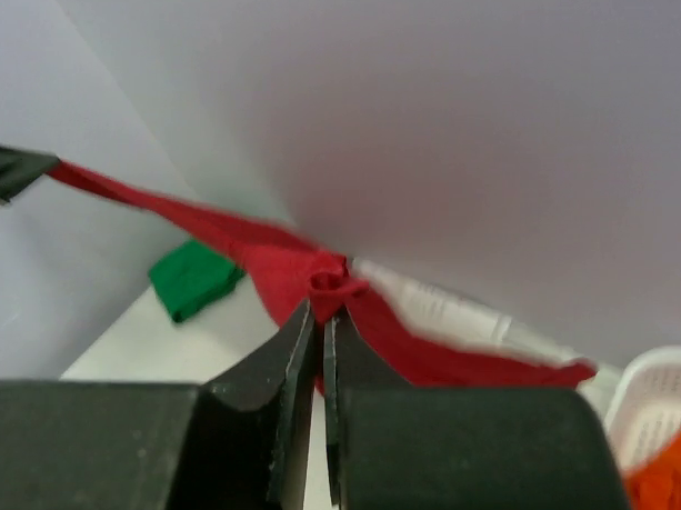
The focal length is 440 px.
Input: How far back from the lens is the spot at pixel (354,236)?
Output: 805 mm
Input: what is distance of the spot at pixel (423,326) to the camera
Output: 722 mm
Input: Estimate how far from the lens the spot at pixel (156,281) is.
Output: 978 mm
